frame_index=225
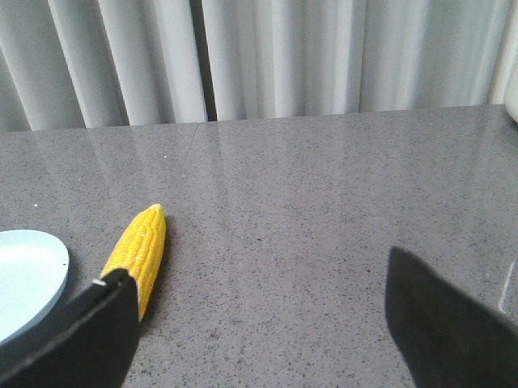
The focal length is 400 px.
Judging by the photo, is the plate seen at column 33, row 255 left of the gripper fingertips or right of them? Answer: Left
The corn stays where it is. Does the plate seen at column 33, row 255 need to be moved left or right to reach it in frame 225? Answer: Right
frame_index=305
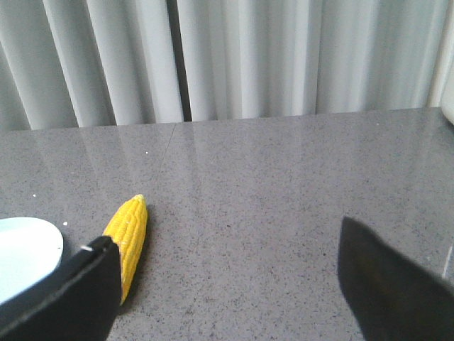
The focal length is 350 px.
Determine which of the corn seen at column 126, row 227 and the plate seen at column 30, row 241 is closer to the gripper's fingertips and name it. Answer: The corn
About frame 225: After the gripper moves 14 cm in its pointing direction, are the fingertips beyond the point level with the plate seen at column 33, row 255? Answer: No
